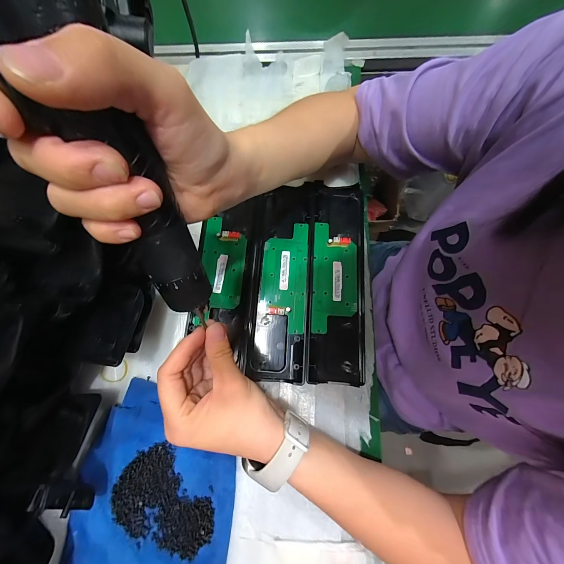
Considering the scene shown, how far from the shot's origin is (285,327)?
0.32m

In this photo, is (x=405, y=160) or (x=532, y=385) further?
(x=405, y=160)

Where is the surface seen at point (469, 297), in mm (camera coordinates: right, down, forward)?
(170, 14, 238)

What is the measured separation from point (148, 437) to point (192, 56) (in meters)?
0.55

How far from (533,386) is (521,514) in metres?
0.10

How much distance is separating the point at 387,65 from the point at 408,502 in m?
0.57

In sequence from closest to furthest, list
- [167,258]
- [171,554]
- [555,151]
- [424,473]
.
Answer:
[167,258], [555,151], [171,554], [424,473]

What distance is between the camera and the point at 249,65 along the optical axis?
0.41 meters

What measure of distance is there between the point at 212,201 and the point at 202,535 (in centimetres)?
32.6

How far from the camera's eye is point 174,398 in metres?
0.19

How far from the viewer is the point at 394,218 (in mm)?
948

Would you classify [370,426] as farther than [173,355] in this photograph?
Yes

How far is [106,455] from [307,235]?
335 mm

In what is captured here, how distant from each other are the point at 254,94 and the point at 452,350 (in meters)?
0.42

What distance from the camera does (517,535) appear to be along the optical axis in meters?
0.20

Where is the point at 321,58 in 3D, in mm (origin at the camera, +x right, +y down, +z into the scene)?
(62, -348, 407)

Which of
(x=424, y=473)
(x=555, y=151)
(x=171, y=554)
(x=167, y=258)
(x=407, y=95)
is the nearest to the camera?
(x=167, y=258)

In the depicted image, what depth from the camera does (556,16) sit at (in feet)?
0.57

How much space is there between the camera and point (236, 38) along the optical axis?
114.5 cm

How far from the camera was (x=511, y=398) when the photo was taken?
7.98 inches

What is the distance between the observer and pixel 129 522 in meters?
0.27

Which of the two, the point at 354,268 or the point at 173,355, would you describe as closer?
the point at 173,355

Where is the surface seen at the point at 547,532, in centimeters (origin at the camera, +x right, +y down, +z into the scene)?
(18.8, 17.7, 18.5)
